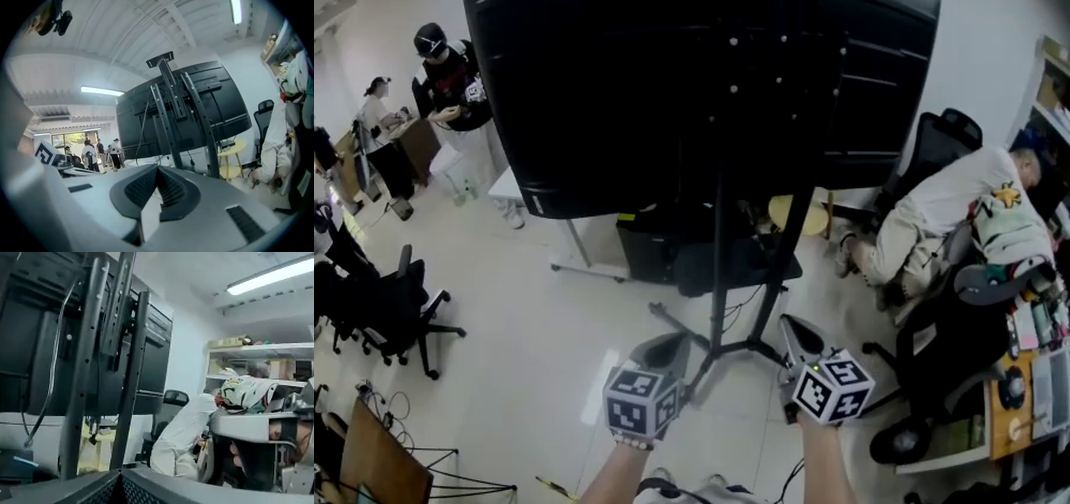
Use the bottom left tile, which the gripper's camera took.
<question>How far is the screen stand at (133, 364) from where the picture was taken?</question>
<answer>About 57.0 centimeters from the camera.</answer>
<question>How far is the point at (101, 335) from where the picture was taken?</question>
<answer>About 48.9 centimeters from the camera.</answer>
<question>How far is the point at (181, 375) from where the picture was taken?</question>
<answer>About 250.4 centimeters from the camera.</answer>
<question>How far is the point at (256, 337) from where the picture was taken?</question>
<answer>About 333.8 centimeters from the camera.</answer>
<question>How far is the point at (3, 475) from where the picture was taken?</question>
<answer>About 57.0 centimeters from the camera.</answer>
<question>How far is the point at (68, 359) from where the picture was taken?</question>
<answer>About 44.3 centimeters from the camera.</answer>
